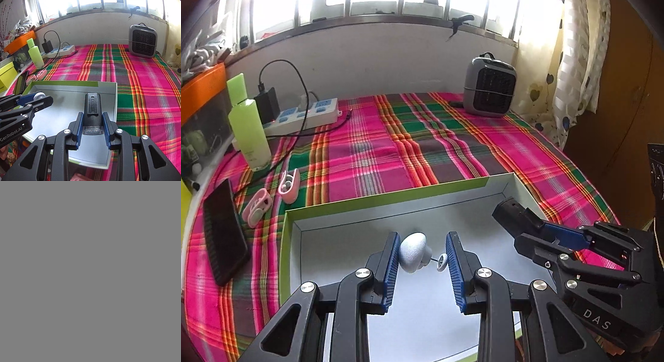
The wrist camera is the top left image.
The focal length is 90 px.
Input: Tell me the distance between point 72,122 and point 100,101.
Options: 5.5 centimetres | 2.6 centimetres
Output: 5.5 centimetres
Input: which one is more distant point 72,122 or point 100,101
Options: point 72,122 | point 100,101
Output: point 100,101
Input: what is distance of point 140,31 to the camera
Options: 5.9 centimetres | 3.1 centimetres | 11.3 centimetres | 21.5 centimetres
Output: 21.5 centimetres
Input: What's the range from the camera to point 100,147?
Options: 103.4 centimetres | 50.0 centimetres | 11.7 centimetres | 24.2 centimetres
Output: 11.7 centimetres
